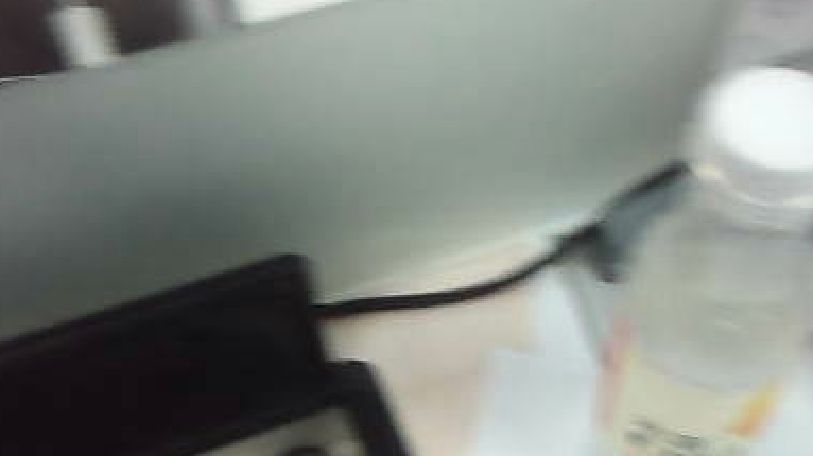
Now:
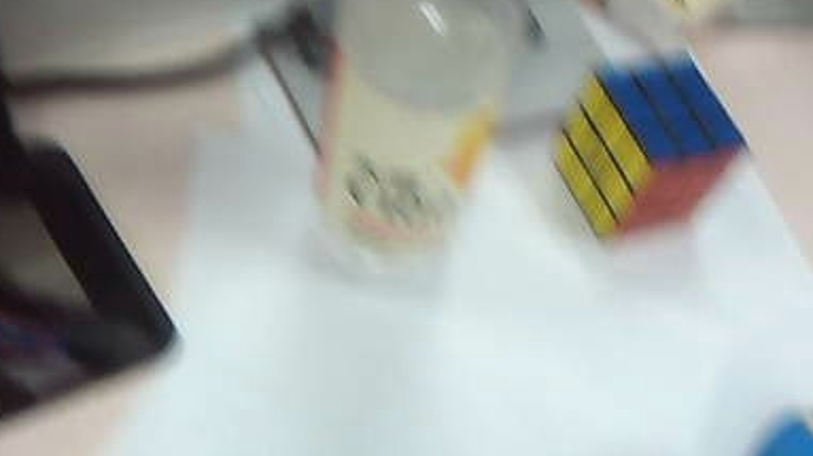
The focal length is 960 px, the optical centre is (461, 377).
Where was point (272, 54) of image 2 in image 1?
[568, 267]
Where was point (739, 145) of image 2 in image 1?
out of view
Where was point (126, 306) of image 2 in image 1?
out of view
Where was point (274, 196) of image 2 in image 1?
[563, 410]
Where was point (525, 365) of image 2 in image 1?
out of view
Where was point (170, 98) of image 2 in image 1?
[475, 310]
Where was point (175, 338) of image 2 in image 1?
out of view
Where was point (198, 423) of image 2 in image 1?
out of view
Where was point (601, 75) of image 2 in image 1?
out of view
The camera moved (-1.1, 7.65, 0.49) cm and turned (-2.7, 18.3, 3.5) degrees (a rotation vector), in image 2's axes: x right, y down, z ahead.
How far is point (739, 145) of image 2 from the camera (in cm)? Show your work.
In image 1: out of view, so can't triangulate
Estimated depth ≈ 44.3 cm
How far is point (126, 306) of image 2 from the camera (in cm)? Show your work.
In image 1: out of view, so can't triangulate
Estimated depth ≈ 38.4 cm
